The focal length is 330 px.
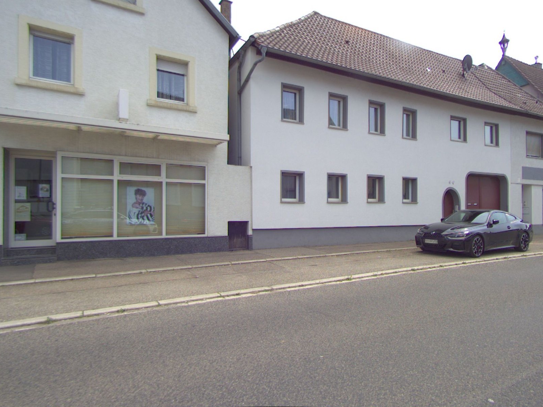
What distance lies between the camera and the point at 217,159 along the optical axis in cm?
1006

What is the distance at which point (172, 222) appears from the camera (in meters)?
9.60

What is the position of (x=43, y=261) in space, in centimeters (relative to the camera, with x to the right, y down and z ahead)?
(-522, 127, 775)

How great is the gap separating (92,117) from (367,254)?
8.17 meters

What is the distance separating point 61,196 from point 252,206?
5.11 m

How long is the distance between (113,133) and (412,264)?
8213 millimetres

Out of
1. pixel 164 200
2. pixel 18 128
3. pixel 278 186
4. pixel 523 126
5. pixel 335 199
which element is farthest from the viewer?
pixel 523 126

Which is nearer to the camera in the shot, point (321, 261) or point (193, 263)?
point (193, 263)

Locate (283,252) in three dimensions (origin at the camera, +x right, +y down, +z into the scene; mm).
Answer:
(346, 1376, 9814)

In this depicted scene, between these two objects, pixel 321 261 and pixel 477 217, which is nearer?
pixel 321 261

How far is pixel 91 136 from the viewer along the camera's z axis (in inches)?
333

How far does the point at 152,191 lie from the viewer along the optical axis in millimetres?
9364

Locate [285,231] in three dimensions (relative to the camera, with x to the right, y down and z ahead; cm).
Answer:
(49, 91, 1120)

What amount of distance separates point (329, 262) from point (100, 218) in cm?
599

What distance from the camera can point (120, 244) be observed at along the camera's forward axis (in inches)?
342

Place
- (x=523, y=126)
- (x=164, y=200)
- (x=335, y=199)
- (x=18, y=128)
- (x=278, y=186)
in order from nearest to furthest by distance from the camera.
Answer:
(x=18, y=128) → (x=164, y=200) → (x=278, y=186) → (x=335, y=199) → (x=523, y=126)

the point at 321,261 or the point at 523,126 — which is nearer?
the point at 321,261

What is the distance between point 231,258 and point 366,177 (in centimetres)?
763

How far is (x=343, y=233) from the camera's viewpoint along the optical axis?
1232 cm

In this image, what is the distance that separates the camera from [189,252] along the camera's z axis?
31.1 ft

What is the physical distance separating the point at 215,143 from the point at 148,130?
7.23 ft

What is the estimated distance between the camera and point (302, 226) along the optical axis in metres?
11.5

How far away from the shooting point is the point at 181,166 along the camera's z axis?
31.7ft
